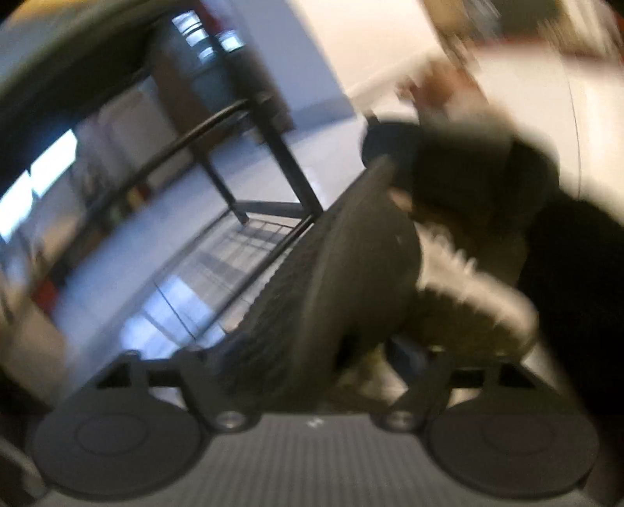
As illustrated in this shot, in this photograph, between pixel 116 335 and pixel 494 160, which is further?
pixel 116 335

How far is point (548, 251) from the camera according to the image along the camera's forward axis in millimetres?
181

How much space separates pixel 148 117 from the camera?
6.577 feet

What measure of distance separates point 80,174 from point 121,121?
726 millimetres

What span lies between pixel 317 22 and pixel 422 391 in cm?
118.5

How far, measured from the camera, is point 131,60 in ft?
1.097

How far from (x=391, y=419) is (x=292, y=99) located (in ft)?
4.403

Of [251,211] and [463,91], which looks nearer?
[463,91]

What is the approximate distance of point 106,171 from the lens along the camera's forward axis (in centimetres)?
219.4

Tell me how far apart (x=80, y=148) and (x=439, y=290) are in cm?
325.8

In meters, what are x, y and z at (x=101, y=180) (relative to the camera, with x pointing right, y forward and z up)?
(-2.089, 2.192, 0.830)

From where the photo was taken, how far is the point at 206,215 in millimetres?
889

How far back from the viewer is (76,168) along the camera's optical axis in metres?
2.013

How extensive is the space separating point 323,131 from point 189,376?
1.143 meters

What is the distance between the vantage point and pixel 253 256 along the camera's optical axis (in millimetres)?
529

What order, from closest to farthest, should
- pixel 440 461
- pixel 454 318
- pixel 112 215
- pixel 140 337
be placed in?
pixel 440 461, pixel 454 318, pixel 140 337, pixel 112 215

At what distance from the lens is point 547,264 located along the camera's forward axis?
0.594ft

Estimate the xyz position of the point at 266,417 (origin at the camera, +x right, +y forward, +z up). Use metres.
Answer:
(-0.011, 0.059, -0.035)

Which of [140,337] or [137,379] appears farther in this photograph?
[140,337]

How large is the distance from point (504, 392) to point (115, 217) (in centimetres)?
297.0

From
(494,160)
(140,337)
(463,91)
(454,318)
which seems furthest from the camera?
(140,337)

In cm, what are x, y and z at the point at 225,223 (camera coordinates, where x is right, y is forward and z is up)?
(-23.3, 72.7, 10.8)

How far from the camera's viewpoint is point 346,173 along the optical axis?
0.660 metres
